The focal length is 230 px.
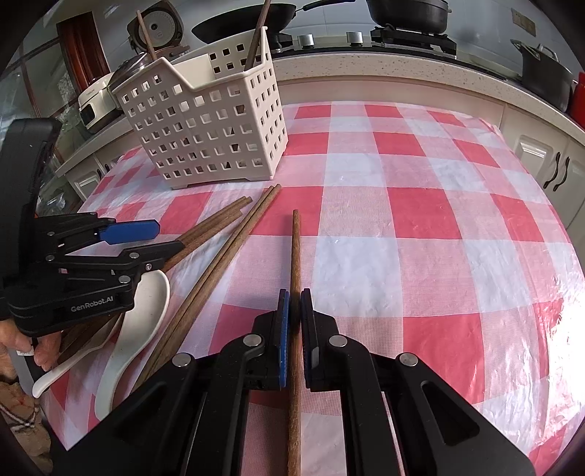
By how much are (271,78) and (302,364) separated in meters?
0.239

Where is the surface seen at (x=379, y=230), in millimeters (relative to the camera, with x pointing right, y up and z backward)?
(63, 8, -157)

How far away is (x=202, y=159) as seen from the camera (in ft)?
0.668

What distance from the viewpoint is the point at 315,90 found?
13.03 inches

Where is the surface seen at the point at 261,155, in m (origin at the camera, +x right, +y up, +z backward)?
(-0.029, 0.078, -0.193)

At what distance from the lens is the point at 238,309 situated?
138 mm

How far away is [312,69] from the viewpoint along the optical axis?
0.944 ft

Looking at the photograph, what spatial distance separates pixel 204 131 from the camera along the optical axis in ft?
0.578

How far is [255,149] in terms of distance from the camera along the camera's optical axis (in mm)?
189

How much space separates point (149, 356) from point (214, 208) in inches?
5.65

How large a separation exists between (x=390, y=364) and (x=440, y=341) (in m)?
0.061

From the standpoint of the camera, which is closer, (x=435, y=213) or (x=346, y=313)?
(x=346, y=313)

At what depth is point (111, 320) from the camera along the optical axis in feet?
0.434

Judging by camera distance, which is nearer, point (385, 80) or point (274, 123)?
point (274, 123)

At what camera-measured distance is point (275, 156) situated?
213mm

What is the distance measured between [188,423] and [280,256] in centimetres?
12.2

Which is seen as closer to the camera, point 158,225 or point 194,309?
point 194,309
